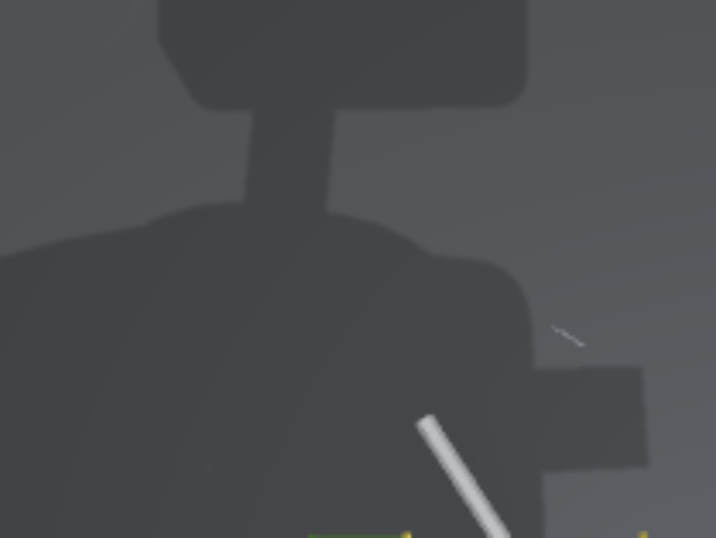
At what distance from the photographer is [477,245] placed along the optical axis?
0.649 ft

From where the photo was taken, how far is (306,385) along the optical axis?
0.195 m

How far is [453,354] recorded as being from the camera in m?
0.193

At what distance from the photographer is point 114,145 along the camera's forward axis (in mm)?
209

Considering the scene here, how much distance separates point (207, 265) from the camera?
7.95 inches

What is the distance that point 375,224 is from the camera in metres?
0.201
